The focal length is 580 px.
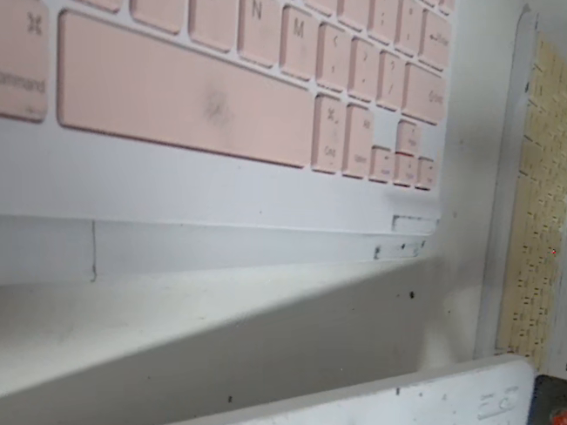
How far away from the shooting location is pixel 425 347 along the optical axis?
268mm

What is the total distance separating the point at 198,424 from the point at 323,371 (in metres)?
0.084

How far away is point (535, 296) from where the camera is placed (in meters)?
0.393

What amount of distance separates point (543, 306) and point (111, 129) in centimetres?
36.4

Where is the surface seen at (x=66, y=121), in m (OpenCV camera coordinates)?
(-0.036, -0.015, 0.097)

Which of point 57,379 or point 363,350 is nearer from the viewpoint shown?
point 57,379

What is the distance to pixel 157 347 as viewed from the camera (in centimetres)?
13.0

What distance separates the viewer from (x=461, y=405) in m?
0.201

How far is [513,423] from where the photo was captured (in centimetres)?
23.8

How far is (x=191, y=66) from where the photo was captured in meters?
0.123

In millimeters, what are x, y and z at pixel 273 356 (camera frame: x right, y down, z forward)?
(-3, 38, 172)

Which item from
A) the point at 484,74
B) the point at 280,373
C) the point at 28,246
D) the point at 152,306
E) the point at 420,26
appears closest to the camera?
the point at 28,246

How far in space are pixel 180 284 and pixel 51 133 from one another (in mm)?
53

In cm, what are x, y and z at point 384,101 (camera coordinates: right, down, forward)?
(2.5, -2.8, 19.4)

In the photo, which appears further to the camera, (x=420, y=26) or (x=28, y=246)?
(x=420, y=26)

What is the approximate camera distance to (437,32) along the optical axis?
0.723 feet

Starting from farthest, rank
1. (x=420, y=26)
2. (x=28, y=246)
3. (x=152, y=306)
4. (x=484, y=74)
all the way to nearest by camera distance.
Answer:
(x=484, y=74) > (x=420, y=26) > (x=152, y=306) > (x=28, y=246)

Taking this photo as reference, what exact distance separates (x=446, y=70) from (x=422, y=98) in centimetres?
2.0

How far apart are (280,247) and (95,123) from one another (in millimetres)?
73

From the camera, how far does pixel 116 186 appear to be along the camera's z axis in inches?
4.21

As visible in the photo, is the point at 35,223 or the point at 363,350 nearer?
the point at 35,223

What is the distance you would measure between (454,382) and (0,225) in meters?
0.149

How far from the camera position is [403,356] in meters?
0.251
